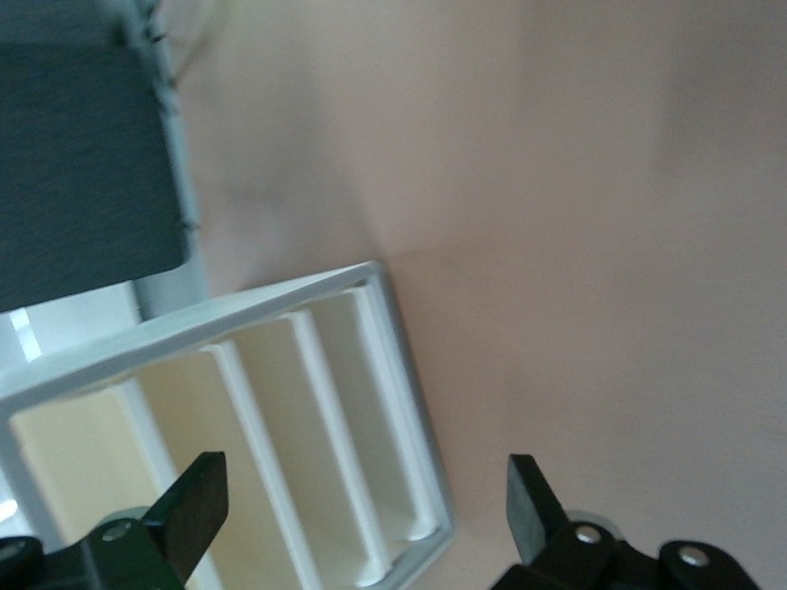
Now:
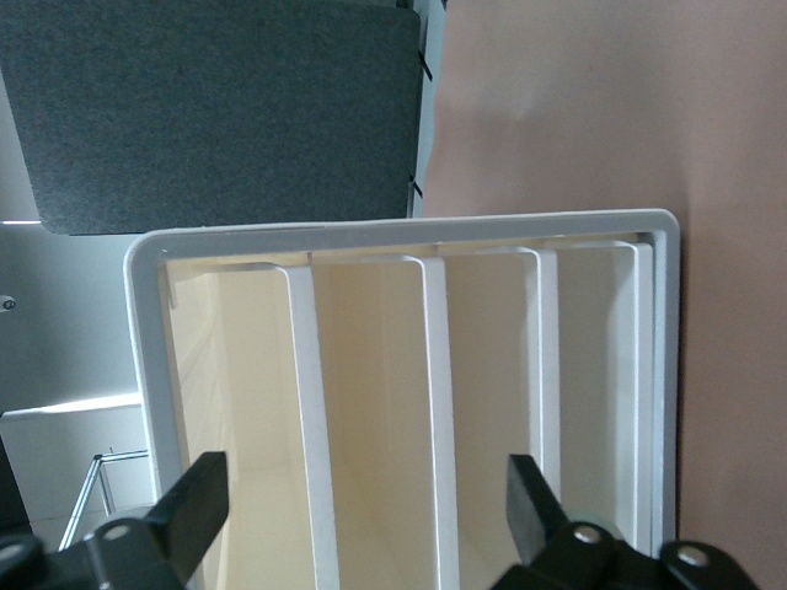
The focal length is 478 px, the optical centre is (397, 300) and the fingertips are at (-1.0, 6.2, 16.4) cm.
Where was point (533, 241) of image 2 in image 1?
[290, 308]
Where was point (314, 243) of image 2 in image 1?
[132, 363]
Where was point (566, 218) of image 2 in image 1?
[307, 287]
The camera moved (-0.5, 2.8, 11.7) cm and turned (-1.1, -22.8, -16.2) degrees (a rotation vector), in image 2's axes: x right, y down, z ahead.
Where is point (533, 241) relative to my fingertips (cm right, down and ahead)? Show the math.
Match in image 1: (290, 308)
Lens distortion: small
Without the rotation = (290, 308) rotated by (1.1, 22.8, 16.2) degrees = (484, 296)
Shift in y = 296 - 241 = 55 px
Pixels from centre = 296 - 300 = -4 px
Depth = (focal length * move down - pixels from centre * move ahead) / shift = (478 * 2.8 - (-4) * 11.7) / 55 = (1338.4 - (-46.8)) / 55 = 1385.2 / 55 = 25.2 cm
Right of the camera = (x - centre x) * depth / focal length = (533 - 397) * 25.2 / 478 = 7.2 cm
Down from the camera = (y - centre y) * depth / focal length = (241 - 300) * 25.2 / 478 = -3.1 cm
From the fingertips = (right, down, depth) - fingertips = (7.2, -3.1, 25.2) - (-1.0, 6.2, 16.4) = (8.2, -9.3, 8.8) cm
Is that point where the fingertips would close? no
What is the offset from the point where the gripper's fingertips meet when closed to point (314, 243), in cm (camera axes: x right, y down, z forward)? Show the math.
Match in image 1: (132, 363)
Lens distortion: small
Without the rotation = (132, 363) rotated by (1.1, 22.8, 16.2) degrees = (338, 304)
Shift in y = 304 - 243 = 61 px
Pixels from centre = 304 - 300 = 4 px
Depth = (focal length * move down - pixels from centre * move ahead) / shift = (478 * 2.8 - 4 * 11.7) / 61 = (1338.4 - 46.8) / 61 = 1291.6 / 61 = 21.2 cm
Right of the camera = (x - centre x) * depth / focal length = (314 - 397) * 21.2 / 478 = -3.7 cm
Down from the camera = (y - centre y) * depth / focal length = (243 - 300) * 21.2 / 478 = -2.5 cm
From the fingertips = (right, down, depth) - fingertips = (-3.7, -2.5, 21.2) - (-1.0, 6.2, 16.4) = (-2.7, -8.7, 4.8) cm
Is that point where the fingertips would close? no
